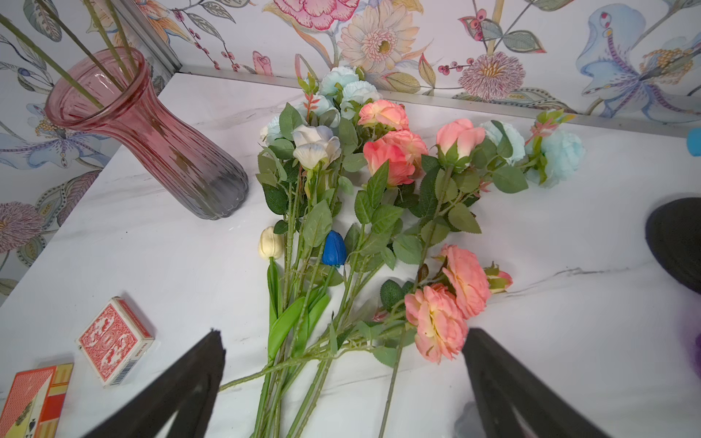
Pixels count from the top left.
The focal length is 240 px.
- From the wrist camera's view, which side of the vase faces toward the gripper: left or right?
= right
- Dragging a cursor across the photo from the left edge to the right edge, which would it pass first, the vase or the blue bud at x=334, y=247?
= the vase
